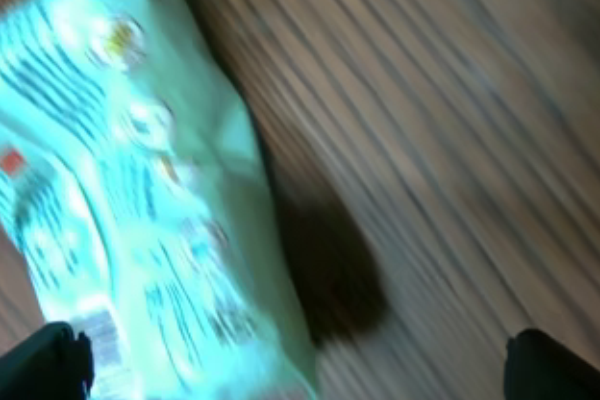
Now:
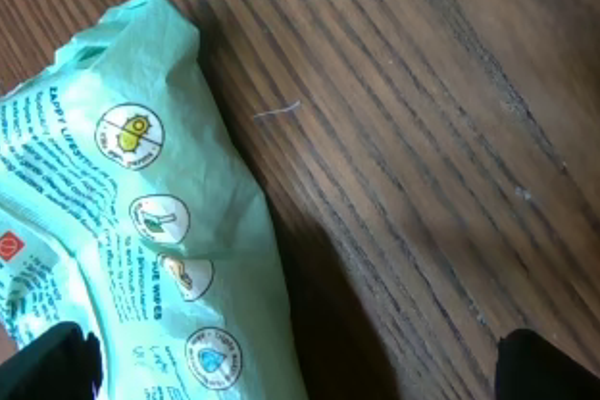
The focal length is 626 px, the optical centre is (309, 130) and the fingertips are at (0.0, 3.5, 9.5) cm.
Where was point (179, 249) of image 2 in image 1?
[168, 152]
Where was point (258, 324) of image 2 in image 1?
[245, 220]
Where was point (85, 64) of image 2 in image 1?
out of view
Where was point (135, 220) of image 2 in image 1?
[125, 127]
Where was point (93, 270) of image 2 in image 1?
[90, 181]
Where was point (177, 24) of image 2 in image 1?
out of view
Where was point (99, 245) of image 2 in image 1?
[93, 157]
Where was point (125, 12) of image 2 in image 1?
out of view
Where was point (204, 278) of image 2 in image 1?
[192, 179]
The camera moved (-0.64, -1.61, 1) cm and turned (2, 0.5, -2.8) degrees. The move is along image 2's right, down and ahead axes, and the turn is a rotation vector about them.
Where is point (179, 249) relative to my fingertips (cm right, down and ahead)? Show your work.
Same point in image 1: (168, 152)
Lens distortion: small
Corrected for the turn = (168, 152) rotated by (-2, -0.5, 2.8) degrees = (161, 167)
Shift in y = 167 - 249 = -82 px
Pixels from centre = 167 - 130 = 37 px
Depth = (focal length * move down - pixels from centre * move ahead) / shift = (626 * (-1.61) - 37 * 1) / (-82) = (-1007.86 - 37) / (-82) = -1044.86 / (-82) = 12.7 cm
Right of the camera = (x - centre x) * depth / focal length = (179 - 309) * 12.7 / 626 = -2.6 cm
Down from the camera = (y - centre y) * depth / focal length = (249 - 130) * 12.7 / 626 = 2.4 cm
From the fingertips = (right, down, depth) - fingertips = (-2.6, 2.4, 12.7) - (0.0, 3.5, 9.5) = (-2.6, -1.1, 3.2) cm
Between the fingers? no
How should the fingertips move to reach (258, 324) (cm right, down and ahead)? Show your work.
Same point in image 1: (245, 220)
Lens distortion: small
Corrected for the turn = (245, 220) rotated by (-2, -0.5, 2.8) degrees = (234, 239)
Shift in y = 239 - 324 = -85 px
Pixels from centre = 239 - 130 = 109 px
Depth = (focal length * move down - pixels from centre * move ahead) / shift = (626 * (-1.61) - 109 * 1) / (-85) = (-1007.86 - 109) / (-85) = -1116.86 / (-85) = 13.1 cm
Right of the camera = (x - centre x) * depth / focal length = (258 - 309) * 13.1 / 626 = -1.1 cm
Down from the camera = (y - centre y) * depth / focal length = (324 - 130) * 13.1 / 626 = 4.1 cm
From the fingertips = (right, down, depth) - fingertips = (-1.1, 4.1, 13.1) - (0.0, 3.5, 9.5) = (-1.1, 0.6, 3.6) cm
Between the fingers? no
